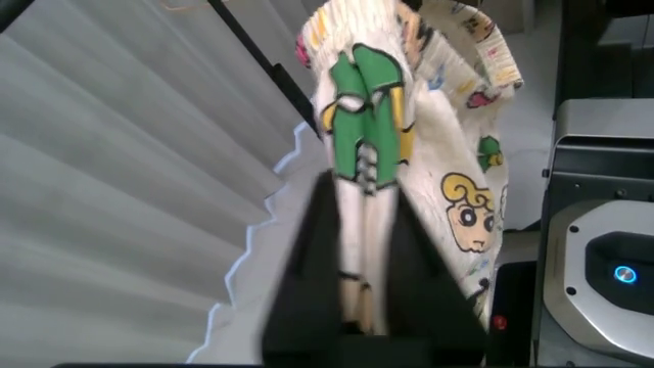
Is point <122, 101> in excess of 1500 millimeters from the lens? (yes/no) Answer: No
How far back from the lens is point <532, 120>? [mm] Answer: ~1180 millimeters
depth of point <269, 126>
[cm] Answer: ~157.3 centimeters
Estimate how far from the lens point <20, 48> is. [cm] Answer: ~85.2 centimeters
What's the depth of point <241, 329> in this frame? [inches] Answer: ~53.0 inches
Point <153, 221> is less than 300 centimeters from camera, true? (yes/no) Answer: Yes
